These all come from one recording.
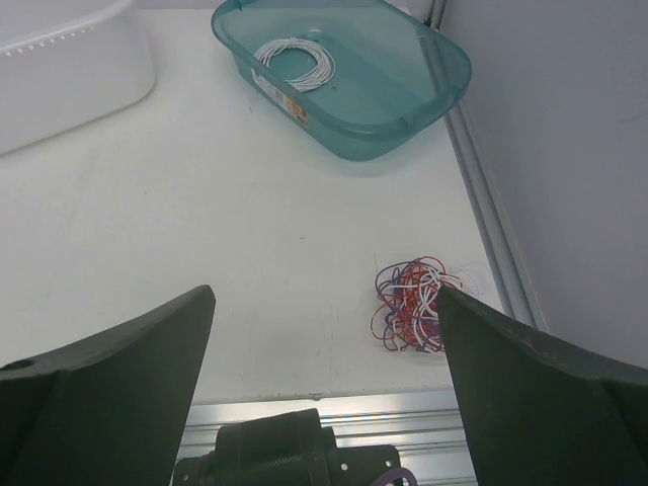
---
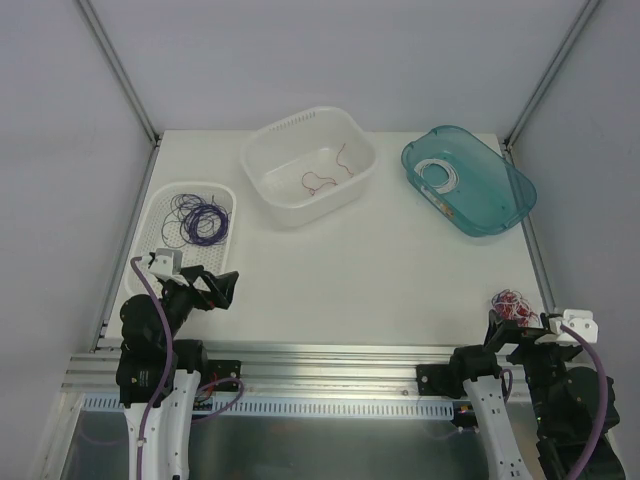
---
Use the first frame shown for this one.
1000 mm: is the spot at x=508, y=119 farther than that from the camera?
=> no
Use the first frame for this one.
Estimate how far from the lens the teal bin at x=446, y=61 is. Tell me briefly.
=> Maybe 573 mm.
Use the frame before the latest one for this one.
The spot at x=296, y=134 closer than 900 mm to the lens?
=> yes
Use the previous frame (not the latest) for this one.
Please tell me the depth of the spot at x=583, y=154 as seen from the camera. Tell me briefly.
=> It's 403 mm away.
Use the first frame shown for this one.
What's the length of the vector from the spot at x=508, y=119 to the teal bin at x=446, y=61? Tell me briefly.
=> Around 128 mm.
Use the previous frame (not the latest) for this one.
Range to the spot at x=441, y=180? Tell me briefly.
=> Roughly 534 mm.
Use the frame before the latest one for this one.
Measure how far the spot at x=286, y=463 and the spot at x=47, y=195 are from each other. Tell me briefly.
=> It's about 471 mm.
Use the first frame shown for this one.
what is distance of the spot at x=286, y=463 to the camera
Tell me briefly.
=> It's 232 mm away.
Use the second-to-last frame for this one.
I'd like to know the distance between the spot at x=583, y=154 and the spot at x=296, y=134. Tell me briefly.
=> Close to 357 mm.
